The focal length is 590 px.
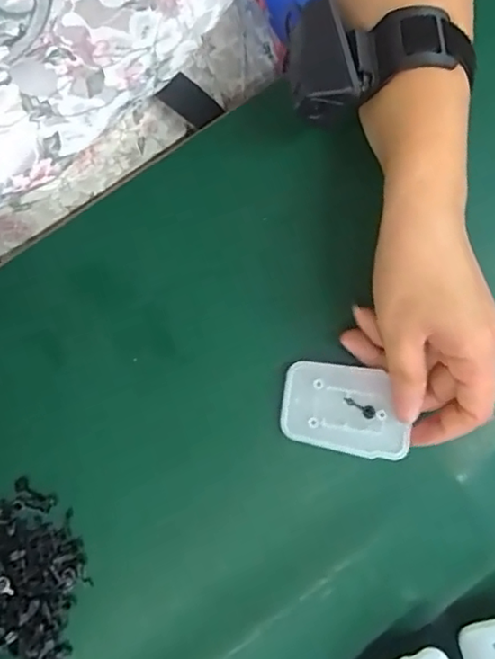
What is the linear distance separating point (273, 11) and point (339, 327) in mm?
303

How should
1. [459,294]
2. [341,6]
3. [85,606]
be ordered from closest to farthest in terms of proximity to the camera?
[459,294] < [341,6] < [85,606]

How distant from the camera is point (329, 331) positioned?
33.7cm

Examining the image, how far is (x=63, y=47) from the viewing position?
9.61 inches

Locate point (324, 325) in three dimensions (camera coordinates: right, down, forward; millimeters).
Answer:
(45, -4, 339)

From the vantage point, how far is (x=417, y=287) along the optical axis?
26.7 centimetres

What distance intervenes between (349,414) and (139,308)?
138mm

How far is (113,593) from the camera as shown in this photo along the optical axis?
344 mm

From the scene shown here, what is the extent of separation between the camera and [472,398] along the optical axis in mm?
282

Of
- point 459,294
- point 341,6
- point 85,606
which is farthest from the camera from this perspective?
point 85,606

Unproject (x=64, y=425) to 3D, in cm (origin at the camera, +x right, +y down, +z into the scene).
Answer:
(-10.1, 5.1, 35.4)

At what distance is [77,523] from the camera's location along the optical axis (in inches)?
13.75

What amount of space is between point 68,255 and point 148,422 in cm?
10.9

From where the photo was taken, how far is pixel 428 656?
0.986 ft

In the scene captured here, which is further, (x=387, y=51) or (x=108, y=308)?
(x=108, y=308)

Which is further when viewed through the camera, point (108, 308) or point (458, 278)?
point (108, 308)

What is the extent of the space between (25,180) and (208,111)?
0.476 feet

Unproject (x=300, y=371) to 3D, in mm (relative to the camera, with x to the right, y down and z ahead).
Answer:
(30, 22, 331)

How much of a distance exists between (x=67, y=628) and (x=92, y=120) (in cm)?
26.5

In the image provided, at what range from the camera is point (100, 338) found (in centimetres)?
35.8

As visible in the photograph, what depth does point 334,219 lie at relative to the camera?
333mm

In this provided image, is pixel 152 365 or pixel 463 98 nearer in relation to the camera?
pixel 463 98

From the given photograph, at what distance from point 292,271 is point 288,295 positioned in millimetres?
14
